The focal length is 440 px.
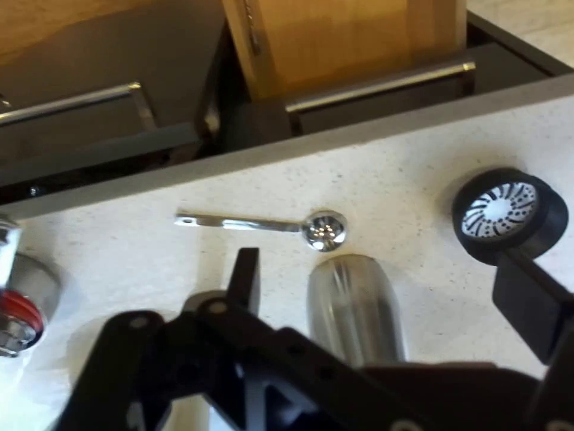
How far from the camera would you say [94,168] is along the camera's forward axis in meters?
0.392

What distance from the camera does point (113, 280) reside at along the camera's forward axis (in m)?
0.422

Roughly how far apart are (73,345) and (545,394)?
498mm

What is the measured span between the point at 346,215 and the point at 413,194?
60mm

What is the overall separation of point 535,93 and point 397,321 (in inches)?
8.53

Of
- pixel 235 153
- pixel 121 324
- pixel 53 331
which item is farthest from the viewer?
pixel 53 331

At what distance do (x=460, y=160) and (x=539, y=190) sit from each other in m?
0.070

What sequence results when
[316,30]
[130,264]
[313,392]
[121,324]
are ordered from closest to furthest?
[313,392] < [121,324] < [130,264] < [316,30]

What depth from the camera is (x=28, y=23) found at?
122.5 cm

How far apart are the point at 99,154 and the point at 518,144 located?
13.81 inches

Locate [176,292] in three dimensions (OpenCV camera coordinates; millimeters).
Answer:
(-110, 76, 436)

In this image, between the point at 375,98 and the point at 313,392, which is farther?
the point at 375,98

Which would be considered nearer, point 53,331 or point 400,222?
point 400,222

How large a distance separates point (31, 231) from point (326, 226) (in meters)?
0.256

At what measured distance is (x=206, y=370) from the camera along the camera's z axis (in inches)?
4.55

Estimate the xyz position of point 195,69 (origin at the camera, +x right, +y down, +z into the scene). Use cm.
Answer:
(-10.2, -16.3, 49.2)

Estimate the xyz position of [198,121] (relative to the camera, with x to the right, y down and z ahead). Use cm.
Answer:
(-8.0, -8.5, 39.9)

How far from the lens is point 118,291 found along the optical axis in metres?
0.431

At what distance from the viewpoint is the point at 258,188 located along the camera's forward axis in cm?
36.7

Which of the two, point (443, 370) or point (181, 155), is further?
point (181, 155)

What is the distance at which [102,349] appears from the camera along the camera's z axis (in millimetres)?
98

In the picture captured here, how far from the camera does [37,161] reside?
1.271ft

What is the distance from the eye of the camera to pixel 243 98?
0.578 m
